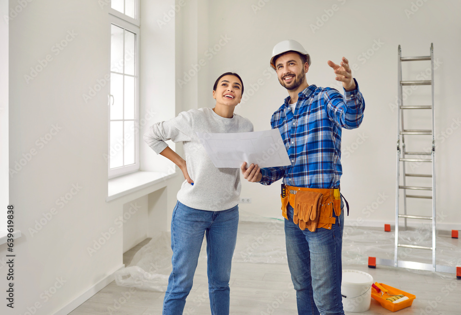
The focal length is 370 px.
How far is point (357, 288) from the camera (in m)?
2.316
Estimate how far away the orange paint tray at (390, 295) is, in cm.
240.2
